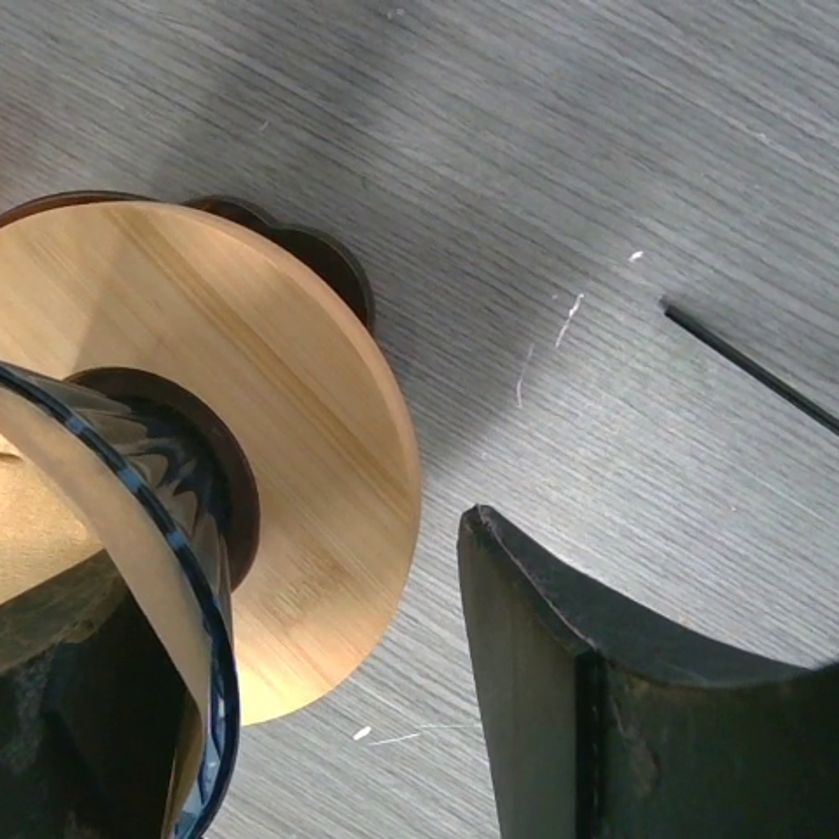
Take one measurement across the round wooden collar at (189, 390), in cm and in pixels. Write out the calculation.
Actual size ≈ 10.7 cm
Edges: (40, 213), (387, 623)
Apparent size = √((387 − 40)² + (623 − 213)²) = 537 px
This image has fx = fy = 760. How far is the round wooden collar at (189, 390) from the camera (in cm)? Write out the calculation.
Distance from the camera = focal length × actual size / apparent size = 760 × 10.7 / 537 = 15.1 cm
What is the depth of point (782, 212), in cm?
19.8
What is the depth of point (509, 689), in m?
0.106
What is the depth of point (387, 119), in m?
0.214
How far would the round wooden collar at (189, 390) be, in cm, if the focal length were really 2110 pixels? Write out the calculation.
Distance from the camera = focal length × actual size / apparent size = 2110 × 10.7 / 537 = 42.0 cm
